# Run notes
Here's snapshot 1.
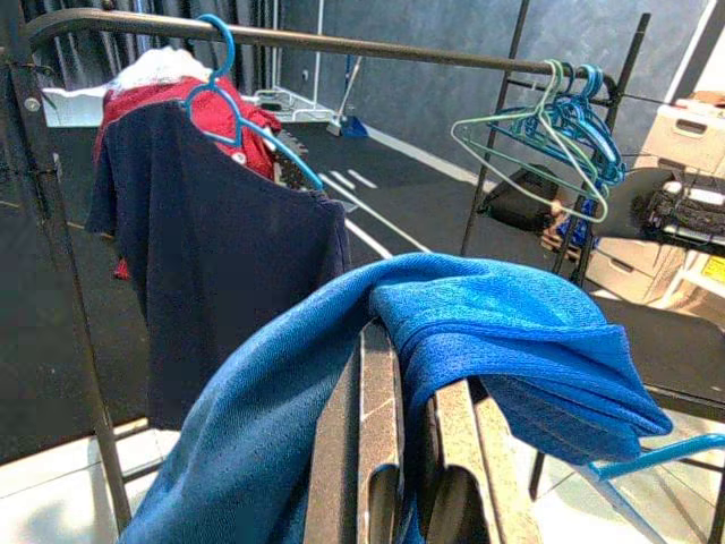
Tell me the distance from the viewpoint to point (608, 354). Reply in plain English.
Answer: Along the camera's viewing axis, point (608, 354) is 9.2 cm out.
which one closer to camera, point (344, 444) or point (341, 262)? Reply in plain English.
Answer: In the comparison between point (344, 444) and point (341, 262), the closer to the camera is point (344, 444).
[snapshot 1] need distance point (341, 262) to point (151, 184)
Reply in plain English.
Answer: Taking depth into account, point (341, 262) and point (151, 184) are 22.9 cm apart.
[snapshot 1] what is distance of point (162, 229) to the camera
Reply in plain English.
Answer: Looking through the camera, point (162, 229) is about 53.1 cm away.
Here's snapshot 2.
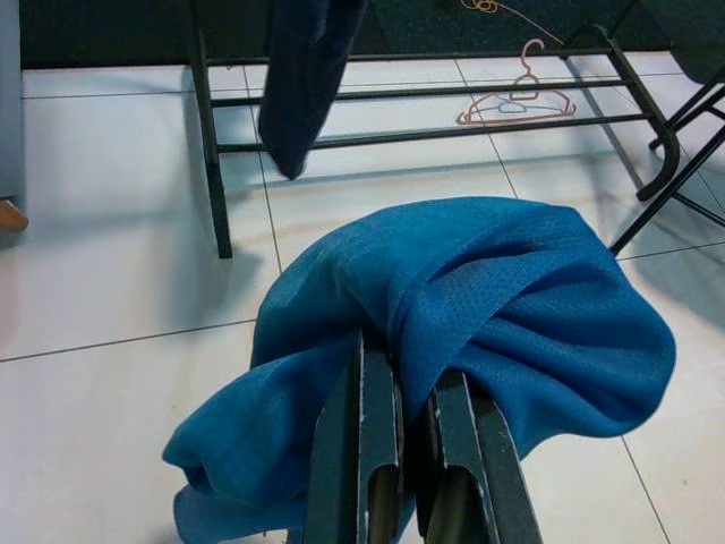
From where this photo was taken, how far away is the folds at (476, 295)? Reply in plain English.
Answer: The depth of the folds at (476, 295) is 8.6 cm.
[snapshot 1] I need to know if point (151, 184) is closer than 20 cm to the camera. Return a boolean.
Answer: False
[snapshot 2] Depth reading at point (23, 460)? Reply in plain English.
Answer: Point (23, 460) sits 65.9 cm from the camera.
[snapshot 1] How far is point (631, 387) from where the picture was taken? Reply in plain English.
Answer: The camera is separated from point (631, 387) by 9.6 cm.
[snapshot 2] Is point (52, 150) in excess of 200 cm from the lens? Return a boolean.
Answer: False
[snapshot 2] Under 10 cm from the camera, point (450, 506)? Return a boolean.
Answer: True
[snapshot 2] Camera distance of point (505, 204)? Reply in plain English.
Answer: In camera coordinates, point (505, 204) has a depth of 10.3 cm.
